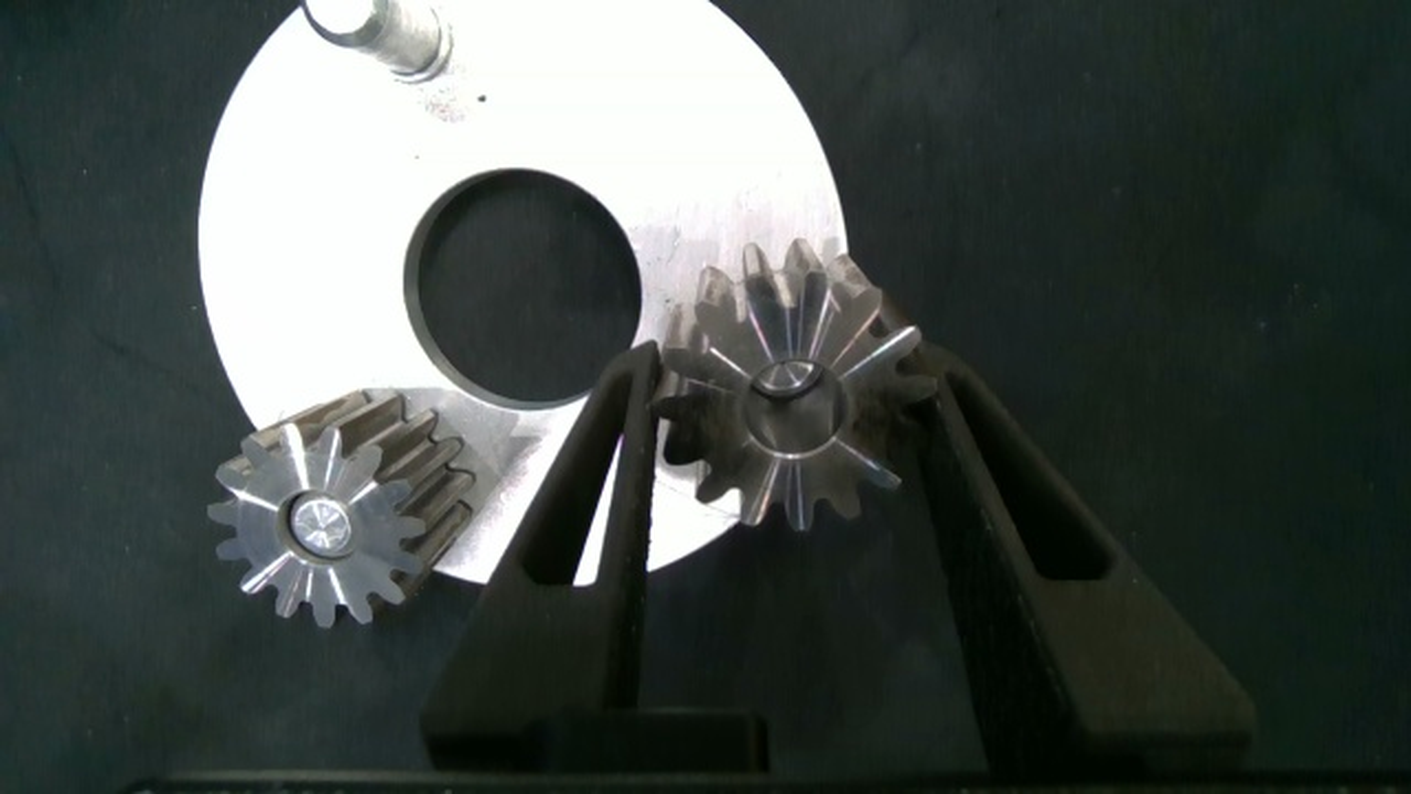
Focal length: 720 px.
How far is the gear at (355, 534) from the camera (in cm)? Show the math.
Physical span ≈ 3.9 cm
Edges: (303, 413), (384, 601)
Span in the image = sqrt((384 - 303)^2 + (601 - 413)^2) = 205 px
Depth = focal length * physical span / span in the image = 720 * 3.9 / 205 = 13.7 cm
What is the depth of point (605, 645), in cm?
6.9
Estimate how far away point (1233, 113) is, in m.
0.147
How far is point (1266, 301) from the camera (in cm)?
15.5
